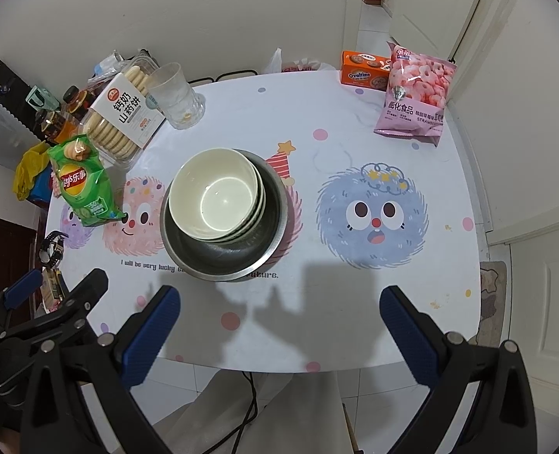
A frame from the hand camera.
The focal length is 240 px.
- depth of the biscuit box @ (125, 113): 342 millimetres
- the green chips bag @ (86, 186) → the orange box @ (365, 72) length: 553 millimetres
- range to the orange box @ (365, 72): 353 millimetres
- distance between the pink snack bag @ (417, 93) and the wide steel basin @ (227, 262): 398 millimetres
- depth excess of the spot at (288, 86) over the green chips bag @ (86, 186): 90 millimetres
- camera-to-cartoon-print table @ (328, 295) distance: 327 millimetres
